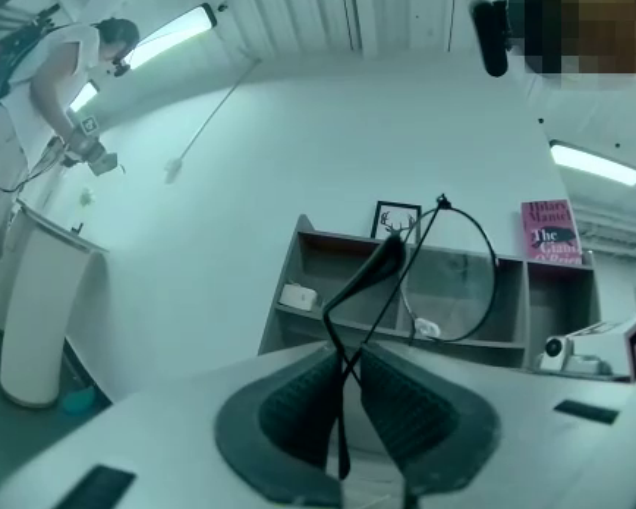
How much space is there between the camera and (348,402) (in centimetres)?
54.1

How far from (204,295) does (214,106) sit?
4.610ft

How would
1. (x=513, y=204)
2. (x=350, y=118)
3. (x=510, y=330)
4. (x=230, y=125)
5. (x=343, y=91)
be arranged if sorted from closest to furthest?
(x=510, y=330)
(x=513, y=204)
(x=350, y=118)
(x=343, y=91)
(x=230, y=125)

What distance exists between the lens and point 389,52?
113.2 centimetres

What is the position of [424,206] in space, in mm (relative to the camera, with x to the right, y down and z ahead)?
(362, -162, 687)

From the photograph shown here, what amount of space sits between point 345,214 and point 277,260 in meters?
0.281

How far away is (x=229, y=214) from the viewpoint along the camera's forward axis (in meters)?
0.904

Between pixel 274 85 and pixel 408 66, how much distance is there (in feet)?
2.944

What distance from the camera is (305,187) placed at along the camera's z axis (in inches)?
33.39

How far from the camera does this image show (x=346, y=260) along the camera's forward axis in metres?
0.668

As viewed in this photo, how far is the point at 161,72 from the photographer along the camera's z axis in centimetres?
176.2

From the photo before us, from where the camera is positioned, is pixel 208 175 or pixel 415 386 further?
pixel 208 175

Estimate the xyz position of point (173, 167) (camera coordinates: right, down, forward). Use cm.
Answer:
(-88.7, -49.9, 117.7)

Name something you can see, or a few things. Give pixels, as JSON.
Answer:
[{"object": "glasses", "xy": [370, 277]}]

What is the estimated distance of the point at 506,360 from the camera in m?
0.421

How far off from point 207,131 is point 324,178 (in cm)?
98.1

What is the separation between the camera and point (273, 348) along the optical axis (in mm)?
569

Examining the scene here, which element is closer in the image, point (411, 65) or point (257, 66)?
point (411, 65)
